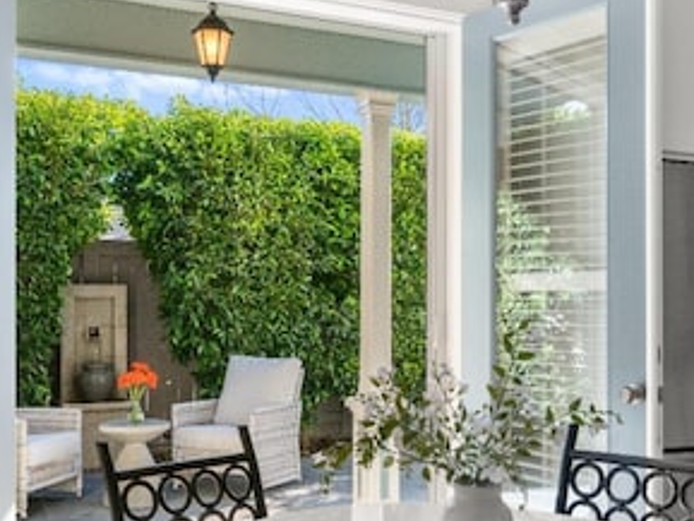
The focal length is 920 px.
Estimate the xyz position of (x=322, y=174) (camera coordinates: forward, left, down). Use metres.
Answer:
(7.17, 0.18, -0.67)

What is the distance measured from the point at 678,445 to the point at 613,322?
0.56 meters

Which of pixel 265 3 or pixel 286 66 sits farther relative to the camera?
pixel 286 66

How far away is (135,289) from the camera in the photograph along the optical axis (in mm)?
6865

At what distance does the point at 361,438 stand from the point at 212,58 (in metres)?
2.94

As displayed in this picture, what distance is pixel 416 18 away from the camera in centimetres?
377

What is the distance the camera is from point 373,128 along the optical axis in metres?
4.98

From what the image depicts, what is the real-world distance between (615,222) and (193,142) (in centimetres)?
428

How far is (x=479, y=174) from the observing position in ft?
12.2

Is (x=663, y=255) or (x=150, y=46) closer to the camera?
(x=663, y=255)

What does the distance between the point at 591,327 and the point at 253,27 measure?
2.61 m

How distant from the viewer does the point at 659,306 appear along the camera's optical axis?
2.87 metres

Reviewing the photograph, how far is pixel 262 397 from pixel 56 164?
2134mm

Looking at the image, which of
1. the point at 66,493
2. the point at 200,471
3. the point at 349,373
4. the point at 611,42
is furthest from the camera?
the point at 349,373

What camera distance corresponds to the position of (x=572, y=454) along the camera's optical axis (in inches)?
90.8

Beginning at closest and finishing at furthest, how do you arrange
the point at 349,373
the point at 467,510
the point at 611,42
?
the point at 467,510 → the point at 611,42 → the point at 349,373

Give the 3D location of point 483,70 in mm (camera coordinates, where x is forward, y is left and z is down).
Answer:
(3696, -551, -758)

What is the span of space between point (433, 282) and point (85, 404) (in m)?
3.54

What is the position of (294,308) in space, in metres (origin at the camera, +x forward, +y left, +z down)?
(6.98, 0.40, 0.37)

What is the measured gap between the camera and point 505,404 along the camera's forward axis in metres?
1.53

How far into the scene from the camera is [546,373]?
339 cm

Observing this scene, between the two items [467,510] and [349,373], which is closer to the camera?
[467,510]

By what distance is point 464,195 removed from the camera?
3790mm
